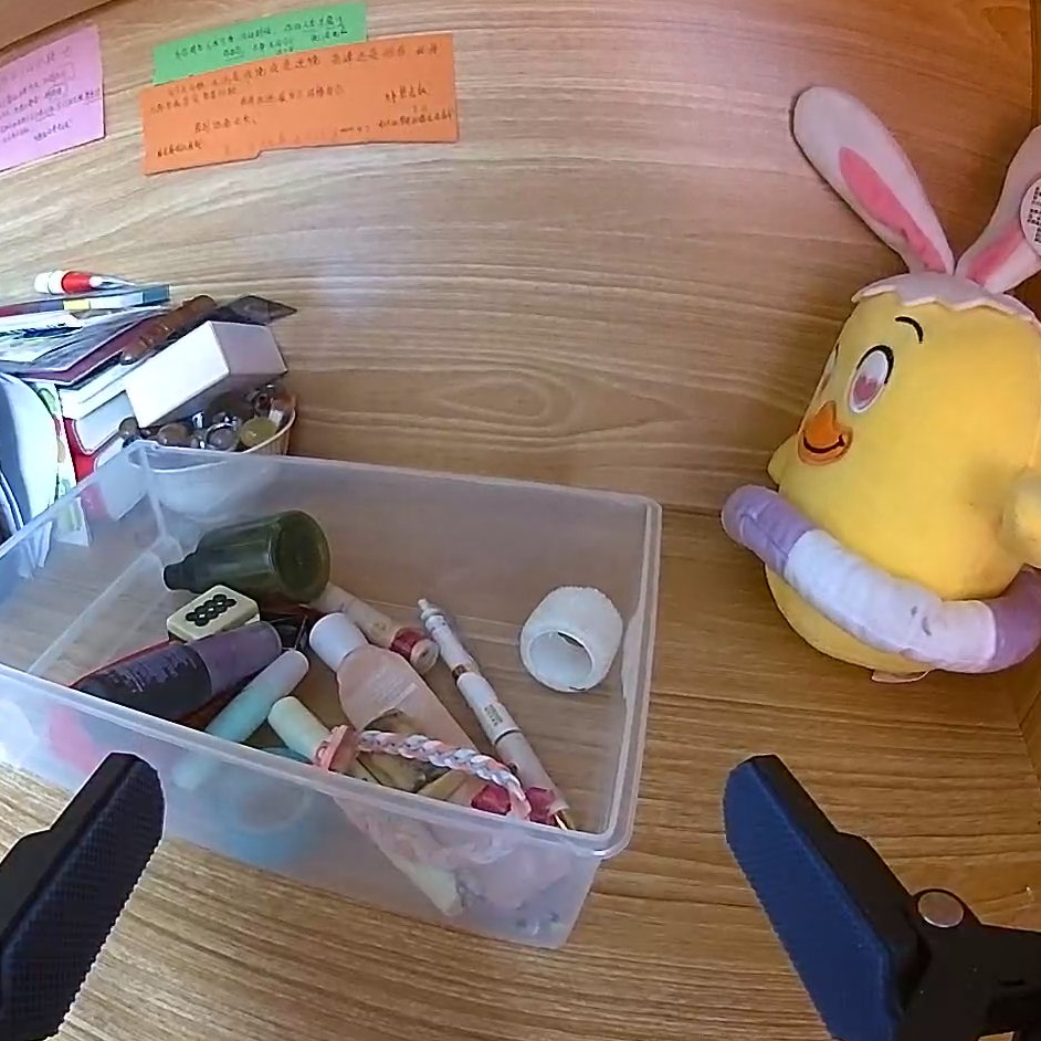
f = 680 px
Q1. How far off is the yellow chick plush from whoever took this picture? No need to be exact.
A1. roughly 0.21 meters

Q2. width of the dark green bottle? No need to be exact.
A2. roughly 0.03 meters

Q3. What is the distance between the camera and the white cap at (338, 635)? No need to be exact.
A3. roughly 0.28 meters

